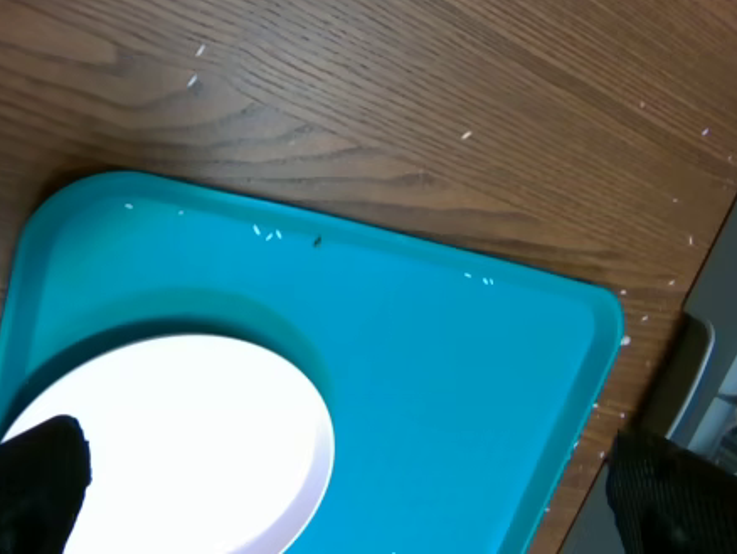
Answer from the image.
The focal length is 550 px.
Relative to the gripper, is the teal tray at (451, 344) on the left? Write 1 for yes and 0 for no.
0
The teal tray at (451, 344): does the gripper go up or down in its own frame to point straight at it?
down
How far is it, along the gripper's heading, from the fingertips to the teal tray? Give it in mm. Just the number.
238
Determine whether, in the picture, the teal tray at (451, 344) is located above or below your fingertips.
above
